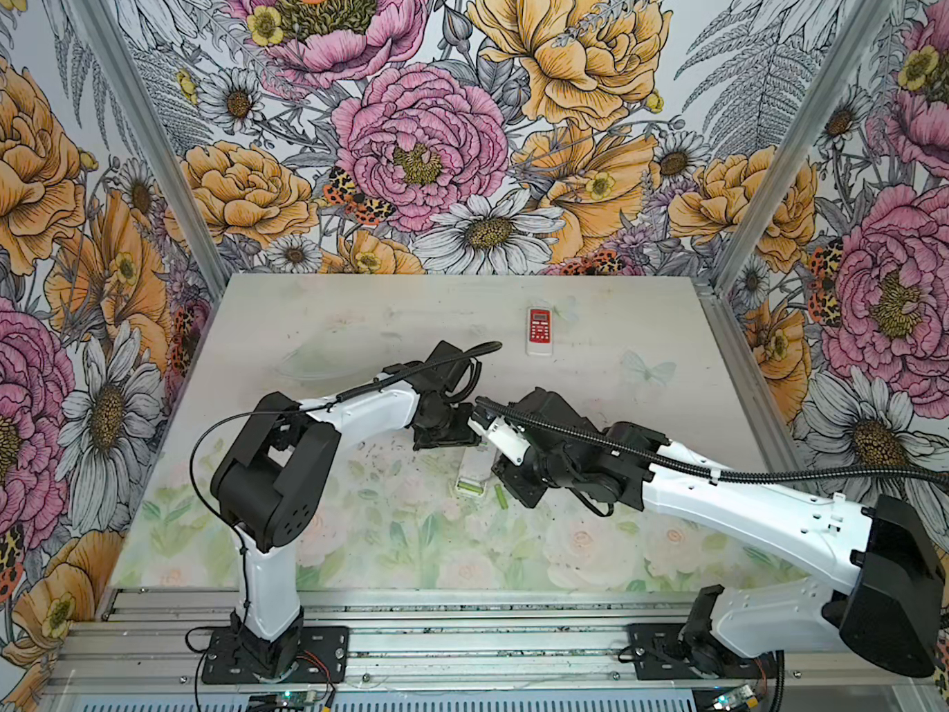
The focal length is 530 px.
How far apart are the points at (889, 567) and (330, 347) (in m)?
0.923
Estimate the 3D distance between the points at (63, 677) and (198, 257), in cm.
78.2
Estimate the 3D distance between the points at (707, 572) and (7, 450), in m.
1.013
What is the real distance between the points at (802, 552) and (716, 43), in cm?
80.2
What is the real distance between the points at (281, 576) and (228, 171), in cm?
79.1
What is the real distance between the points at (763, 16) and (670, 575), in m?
0.901
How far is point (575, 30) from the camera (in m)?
0.859
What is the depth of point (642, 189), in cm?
108.5
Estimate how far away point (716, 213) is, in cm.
113.8
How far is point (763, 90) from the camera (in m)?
0.935
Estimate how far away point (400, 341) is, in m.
1.139
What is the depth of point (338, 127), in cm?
98.5
